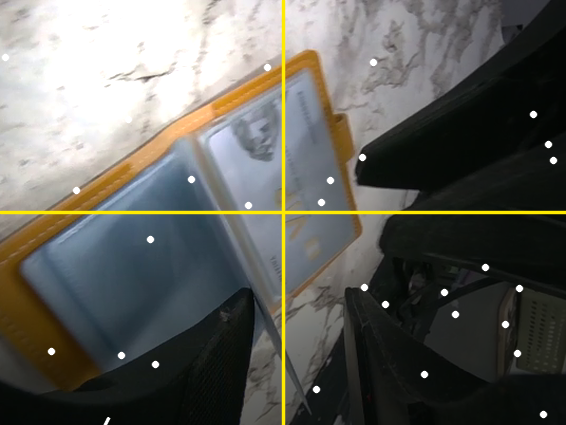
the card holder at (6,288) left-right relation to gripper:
Left.
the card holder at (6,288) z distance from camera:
122 mm.
